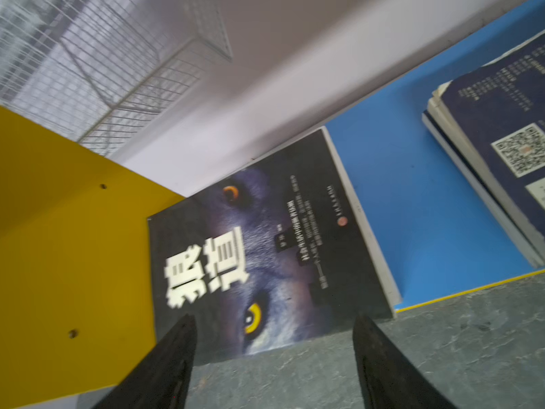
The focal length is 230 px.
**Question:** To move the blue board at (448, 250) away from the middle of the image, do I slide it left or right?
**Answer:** right

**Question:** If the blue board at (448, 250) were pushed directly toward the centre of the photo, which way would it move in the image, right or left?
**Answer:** left

